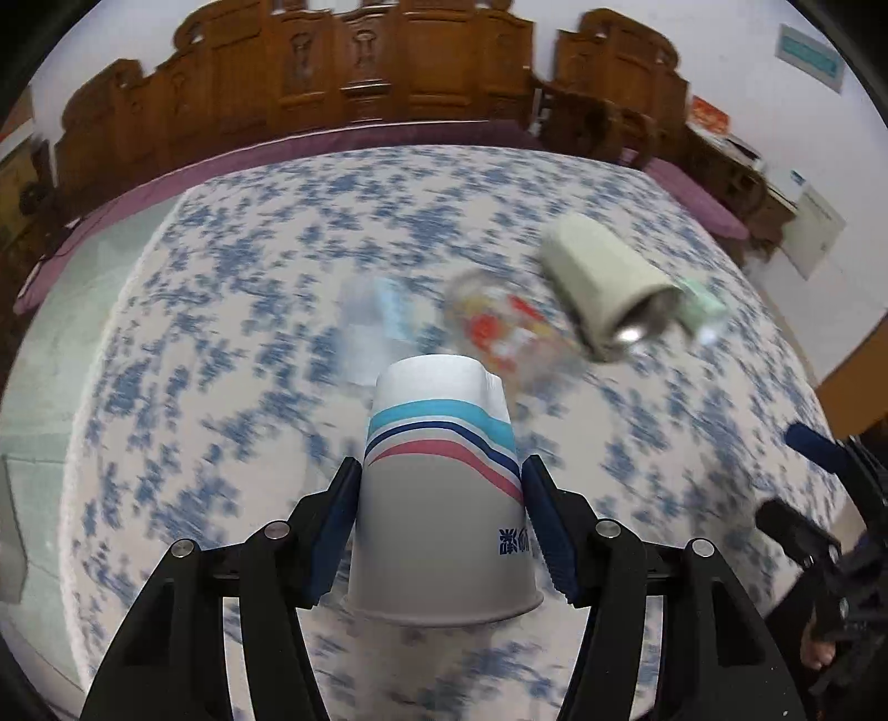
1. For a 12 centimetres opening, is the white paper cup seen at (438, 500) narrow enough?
Yes.
